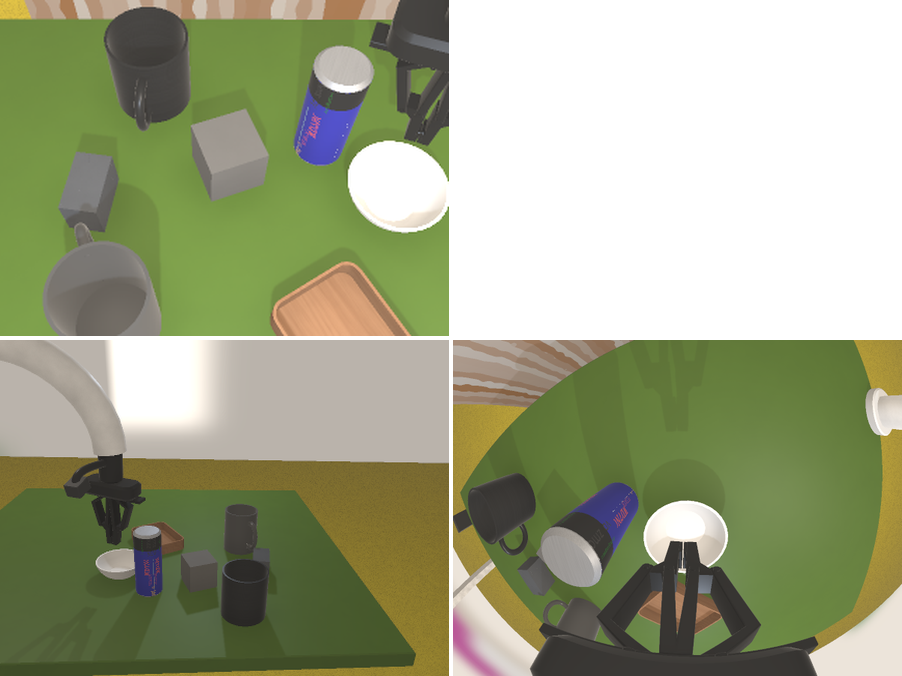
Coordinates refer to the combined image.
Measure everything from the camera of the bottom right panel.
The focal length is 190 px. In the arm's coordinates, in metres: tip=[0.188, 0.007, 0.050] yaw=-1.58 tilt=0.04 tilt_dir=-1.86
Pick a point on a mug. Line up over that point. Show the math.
Mug: pixel (505, 508)
Where the gripper would land: (682, 513)
Gap right in the picture ≈ -0.236 m
Gap up in the picture ≈ 0.020 m
Picture right, in the arm's axes = (cos(yaw), sin(yaw)) = (cos(-1.58), sin(-1.58)) = (-0.009, -1.000)
Picture up, in the arm's axes = (-sin(yaw), cos(yaw)) = (1.000, -0.009)
Move = gap right * picture right + gap up * picture up = -0.236 * (-0.009, -1.000) + 0.020 * (1.000, -0.009) = (0.022, 0.236) m
New position = tip + move = (0.188, 0.007) + (0.022, 0.236) = (0.210, 0.243) m
Length of the move = sqrt(0.022^2 + 0.236^2) = 0.237 m
Lined up before the move (within 0.02 m)? 0.237 >= 0.02, so no
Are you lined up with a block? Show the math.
Block: pixel (536, 576)
Where the gripper would land: (682, 513)
Gap right in the picture ≈ -0.261 m
Gap up in the picture ≈ -0.123 m
Picture right, in the arm's axes = (cos(yaw), sin(yaw)) = (cos(-1.58), sin(-1.58)) = (-0.009, -1.000)
Picture up, in the arm's axes = (-sin(yaw), cos(yaw)) = (1.000, -0.009)
Move = gap right * picture right + gap up * picture up = -0.261 * (-0.009, -1.000) + (-0.123) * (1.000, -0.009) = (-0.121, 0.262) m
New position = tip + move = (0.188, 0.007) + (-0.121, 0.262) = (0.067, 0.269) m
Length of the move = sqrt((-0.121)^2 + 0.262^2) = 0.289 m
Lined up (within 0.02 m)? 0.289 >= 0.02, so no
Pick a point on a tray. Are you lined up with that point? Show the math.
Tray: pixel (702, 613)
Where the gripper would land: (682, 513)
Gap right in the picture ≈ 0.042 m
Gap up in the picture ≈ -0.207 m
Picture right, in the arm's axes = (cos(yaw), sin(yaw)) = (cos(-1.58), sin(-1.58)) = (-0.009, -1.000)
Picture up, in the arm's axes = (-sin(yaw), cos(yaw)) = (1.000, -0.009)
Move = gap right * picture right + gap up * picture up = 0.042 * (-0.009, -1.000) + (-0.207) * (1.000, -0.009) = (-0.207, -0.040) m
New position = tip + move = (0.188, 0.007) + (-0.207, -0.040) = (-0.019, -0.033) m
Length of the move = sqrt((-0.207)^2 + (-0.040)^2) = 0.211 m
Lined up (within 0.02 m)? 0.211 >= 0.02, so no
